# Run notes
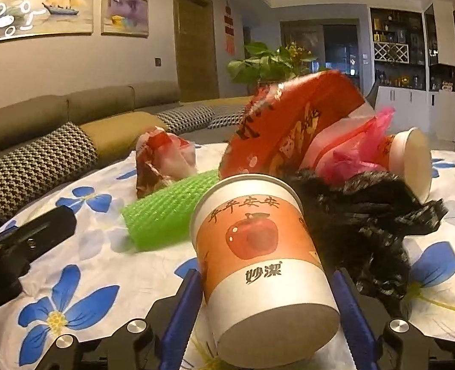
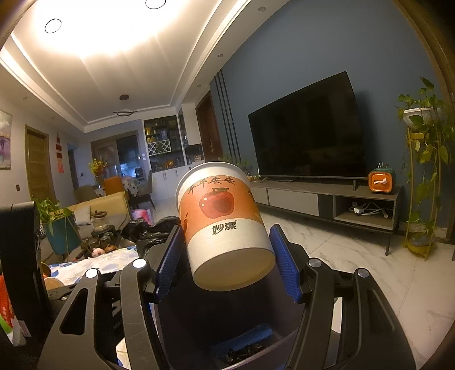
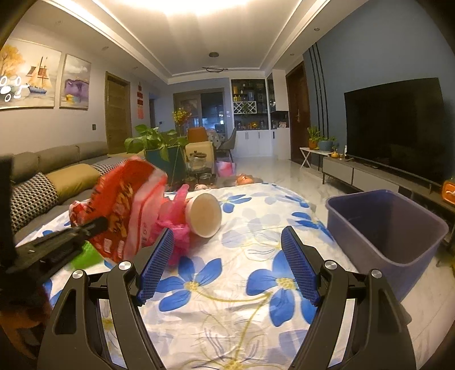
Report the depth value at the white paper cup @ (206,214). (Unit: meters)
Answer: Close to 0.28 metres.
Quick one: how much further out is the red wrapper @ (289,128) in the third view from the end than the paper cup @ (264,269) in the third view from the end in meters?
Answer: Estimated 0.10 metres.
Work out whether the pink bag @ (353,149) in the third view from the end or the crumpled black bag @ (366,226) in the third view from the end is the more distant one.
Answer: The pink bag is the more distant one.
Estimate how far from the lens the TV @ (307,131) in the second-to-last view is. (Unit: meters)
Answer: The camera is 1.41 metres from the TV @ (307,131) in the second-to-last view.
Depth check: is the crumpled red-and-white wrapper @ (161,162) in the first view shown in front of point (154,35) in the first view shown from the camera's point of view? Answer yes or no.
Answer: Yes
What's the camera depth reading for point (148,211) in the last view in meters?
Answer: 0.22 metres or so.
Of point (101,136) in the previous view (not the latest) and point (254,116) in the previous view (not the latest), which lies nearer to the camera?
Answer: Point (254,116) in the previous view (not the latest) is in front.
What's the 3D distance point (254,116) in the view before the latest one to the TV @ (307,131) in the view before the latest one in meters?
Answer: Roughly 0.81 metres.
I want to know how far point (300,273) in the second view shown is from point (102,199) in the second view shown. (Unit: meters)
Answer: I get 2.37 metres.
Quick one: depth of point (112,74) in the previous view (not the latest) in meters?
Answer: 2.06 metres.
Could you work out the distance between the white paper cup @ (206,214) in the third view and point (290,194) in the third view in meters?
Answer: I get 0.27 metres.
